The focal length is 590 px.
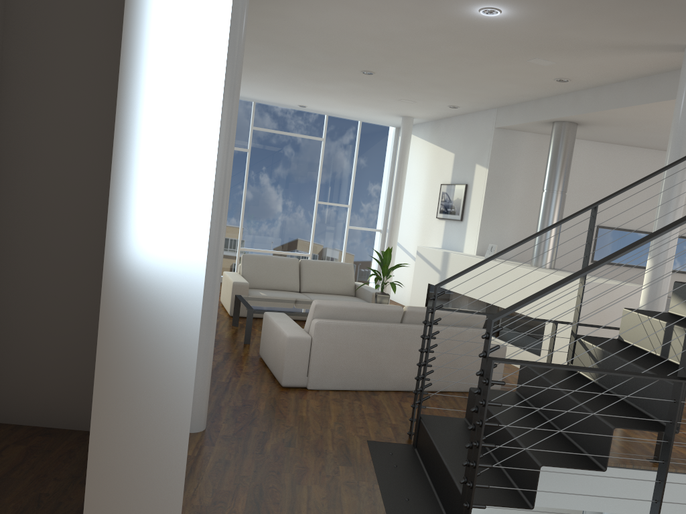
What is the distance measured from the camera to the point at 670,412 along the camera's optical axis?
2.11 m

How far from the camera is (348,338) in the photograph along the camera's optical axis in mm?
3780

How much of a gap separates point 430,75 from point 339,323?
2629 millimetres

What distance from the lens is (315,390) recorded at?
148 inches

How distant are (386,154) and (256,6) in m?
4.76

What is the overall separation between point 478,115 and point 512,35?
2.72m

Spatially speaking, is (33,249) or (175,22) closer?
(175,22)

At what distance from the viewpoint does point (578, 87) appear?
16.3 feet

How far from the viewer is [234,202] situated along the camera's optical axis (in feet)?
25.8

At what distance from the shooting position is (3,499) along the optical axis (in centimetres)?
208

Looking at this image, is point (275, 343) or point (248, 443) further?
point (275, 343)

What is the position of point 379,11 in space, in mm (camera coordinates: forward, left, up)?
(3713, -228, 1632)

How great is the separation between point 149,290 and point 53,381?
221cm

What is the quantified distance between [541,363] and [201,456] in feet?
4.95

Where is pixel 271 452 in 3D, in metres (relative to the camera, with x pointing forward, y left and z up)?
(2.75, 0.33, -0.83)

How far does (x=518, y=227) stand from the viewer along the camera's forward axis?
6.37 metres

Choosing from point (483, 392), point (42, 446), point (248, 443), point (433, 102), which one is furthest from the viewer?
point (433, 102)

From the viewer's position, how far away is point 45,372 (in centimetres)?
269

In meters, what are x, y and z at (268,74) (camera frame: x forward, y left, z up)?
(5.97, 0.75, 1.99)

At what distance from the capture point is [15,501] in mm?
2080

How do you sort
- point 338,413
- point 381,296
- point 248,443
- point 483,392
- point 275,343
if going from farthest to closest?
1. point 381,296
2. point 275,343
3. point 338,413
4. point 248,443
5. point 483,392

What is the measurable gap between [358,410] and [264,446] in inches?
32.0
